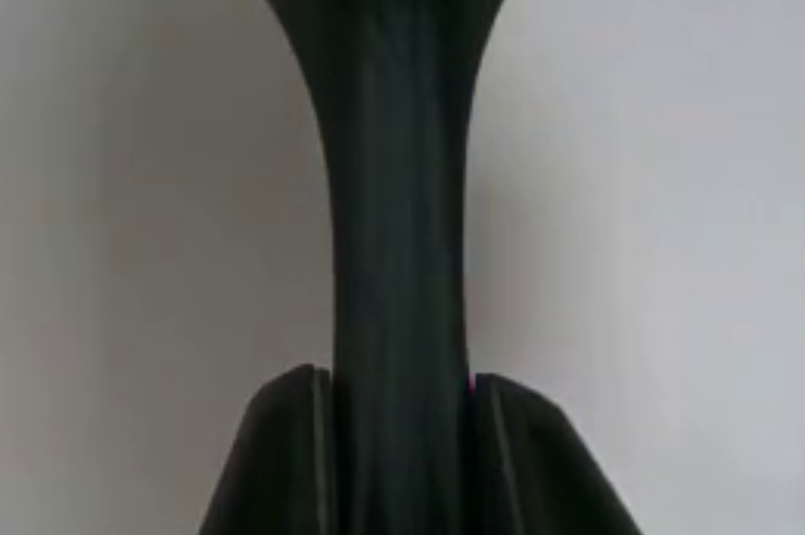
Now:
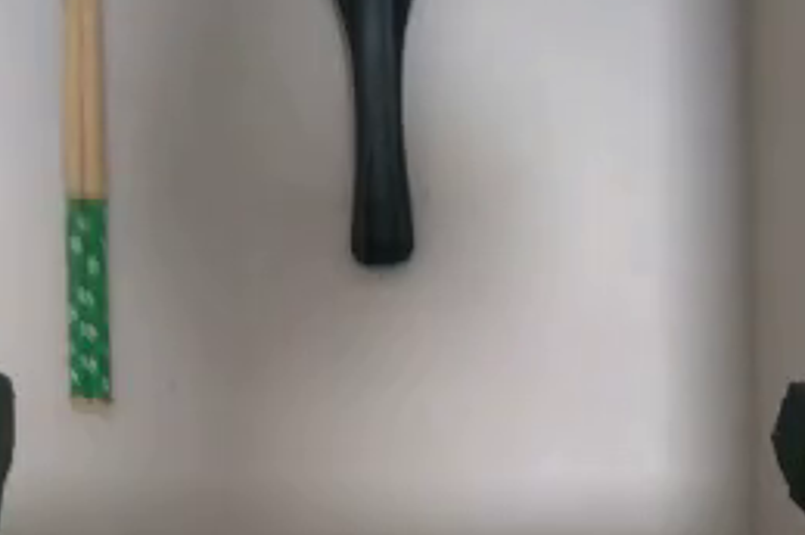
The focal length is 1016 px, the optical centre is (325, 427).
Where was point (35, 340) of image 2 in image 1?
out of view
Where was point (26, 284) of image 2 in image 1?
out of view
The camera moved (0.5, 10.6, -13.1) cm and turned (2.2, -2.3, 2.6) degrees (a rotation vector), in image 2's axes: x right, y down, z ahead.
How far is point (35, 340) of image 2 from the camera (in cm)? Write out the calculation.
Match in image 1: out of view, so can't triangulate
Estimated depth ≈ 36.6 cm
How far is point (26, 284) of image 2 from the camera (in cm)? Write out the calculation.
Match in image 1: out of view, so can't triangulate
Estimated depth ≈ 36.8 cm
